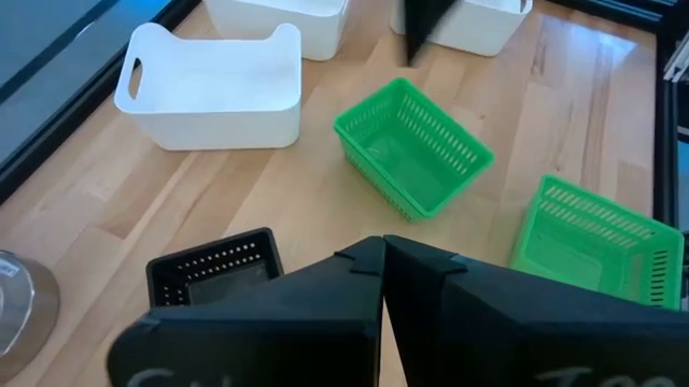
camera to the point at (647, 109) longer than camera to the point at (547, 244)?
yes
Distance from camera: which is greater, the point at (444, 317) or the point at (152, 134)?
the point at (152, 134)
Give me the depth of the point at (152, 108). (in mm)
436 mm
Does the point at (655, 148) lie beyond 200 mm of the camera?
yes
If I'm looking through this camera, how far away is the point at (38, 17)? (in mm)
1694 mm
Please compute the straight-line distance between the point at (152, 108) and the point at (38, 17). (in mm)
1945 mm
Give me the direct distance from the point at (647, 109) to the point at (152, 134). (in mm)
704 mm
